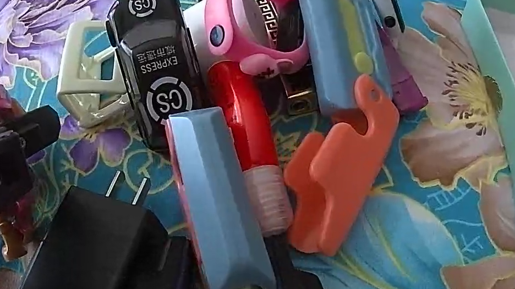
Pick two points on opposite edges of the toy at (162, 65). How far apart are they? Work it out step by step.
Physical size ≈ 3.0 cm
Edge pixels: (123, 78), (195, 56)
Size in the image = √((195 - 123)² + (78 - 56)²) = 75 px
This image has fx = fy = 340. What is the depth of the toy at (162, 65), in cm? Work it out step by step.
Depth = focal length × physical size / size in the image = 340 × 3.0 / 75 = 13.6 cm
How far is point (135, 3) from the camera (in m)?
0.127
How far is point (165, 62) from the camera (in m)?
0.125
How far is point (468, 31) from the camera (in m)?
0.156
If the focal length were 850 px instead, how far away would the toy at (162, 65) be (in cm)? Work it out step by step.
Depth = focal length × physical size / size in the image = 850 × 3.0 / 75 = 34.0 cm
